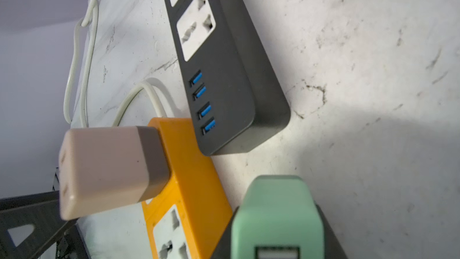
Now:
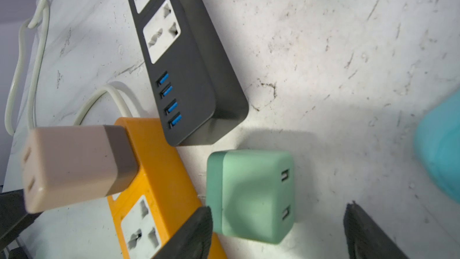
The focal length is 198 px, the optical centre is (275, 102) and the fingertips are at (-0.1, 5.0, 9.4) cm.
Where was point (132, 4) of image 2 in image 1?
out of view
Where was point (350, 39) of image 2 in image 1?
[436, 29]
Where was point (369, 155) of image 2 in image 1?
out of view
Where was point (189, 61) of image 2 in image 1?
[225, 59]
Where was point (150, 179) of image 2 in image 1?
[181, 189]
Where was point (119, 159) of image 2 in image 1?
[151, 165]
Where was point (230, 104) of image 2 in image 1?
[270, 110]
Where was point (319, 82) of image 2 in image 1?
[387, 87]
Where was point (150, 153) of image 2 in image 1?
[182, 158]
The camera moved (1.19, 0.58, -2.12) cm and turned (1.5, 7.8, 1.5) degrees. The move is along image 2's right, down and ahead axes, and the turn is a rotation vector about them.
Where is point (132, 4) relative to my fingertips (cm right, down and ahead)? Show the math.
In image 1: out of view, so can't triangulate
Estimated depth ≈ 16.7 cm
Right of the camera ≈ -12.1 cm
Down from the camera ≈ -7.7 cm
From the fingertips = (right, down, depth) - fingertips = (-12.1, -7.7, 16.7) - (-0.1, 5.0, 9.4) = (-12.0, -12.7, 7.3) cm
Between the fingers? no
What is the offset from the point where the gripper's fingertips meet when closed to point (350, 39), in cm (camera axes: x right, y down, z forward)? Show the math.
In image 1: (436, 29)
Lens distortion: small
Without the rotation = (436, 29) rotated by (-1.5, -7.8, -1.5) degrees = (393, 38)
Disparity in x = 393 - 350 = 43 px
Pixels from centre = 393 - 275 = 118 px
Depth = (focal length × move right - pixels from centre × move ahead) / disparity = (198 × 1.19 - 118 × (-2.12)) / 43 = (235.62 - (-250.16)) / 43 = 485.78 / 43 = 11.3 cm
Right of the camera ≈ 4.3 cm
Down from the camera ≈ -3.4 cm
From the fingertips = (right, down, depth) - fingertips = (4.3, -3.4, 11.3) - (-0.1, 5.0, 9.4) = (4.4, -8.4, 1.9) cm
Between the fingers? no
